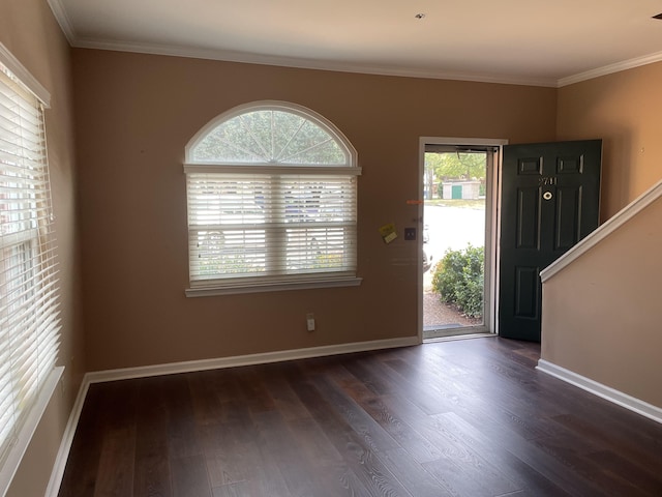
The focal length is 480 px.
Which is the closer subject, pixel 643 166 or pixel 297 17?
pixel 297 17

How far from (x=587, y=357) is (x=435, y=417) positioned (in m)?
1.32

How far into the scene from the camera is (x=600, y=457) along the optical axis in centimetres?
263

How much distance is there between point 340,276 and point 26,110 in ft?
9.22

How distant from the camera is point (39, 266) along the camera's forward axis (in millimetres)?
2363

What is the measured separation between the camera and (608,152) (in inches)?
177

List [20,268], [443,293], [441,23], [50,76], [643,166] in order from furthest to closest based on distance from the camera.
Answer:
[443,293] > [643,166] > [441,23] > [50,76] > [20,268]

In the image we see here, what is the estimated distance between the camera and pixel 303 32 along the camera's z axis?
3.41 metres

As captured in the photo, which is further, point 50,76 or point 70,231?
point 70,231

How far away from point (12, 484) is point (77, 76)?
293 cm

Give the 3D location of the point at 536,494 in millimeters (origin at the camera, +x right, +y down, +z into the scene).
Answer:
(977, 1169, 2299)

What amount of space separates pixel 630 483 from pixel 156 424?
2672 mm

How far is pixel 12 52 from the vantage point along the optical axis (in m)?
1.91

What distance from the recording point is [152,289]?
3.84 metres

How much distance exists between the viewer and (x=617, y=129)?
4.40 m

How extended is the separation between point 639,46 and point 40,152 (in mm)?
4257

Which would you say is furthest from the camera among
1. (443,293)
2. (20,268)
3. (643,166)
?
(443,293)

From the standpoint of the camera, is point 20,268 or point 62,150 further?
point 62,150

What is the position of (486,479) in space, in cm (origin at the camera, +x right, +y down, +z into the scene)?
(78, 116, 242)

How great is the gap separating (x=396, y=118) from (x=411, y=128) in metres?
0.17

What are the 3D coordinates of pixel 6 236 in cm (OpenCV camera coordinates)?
(-124, -5, 184)

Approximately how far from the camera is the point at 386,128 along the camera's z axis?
4379 mm

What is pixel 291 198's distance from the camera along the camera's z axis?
416 cm
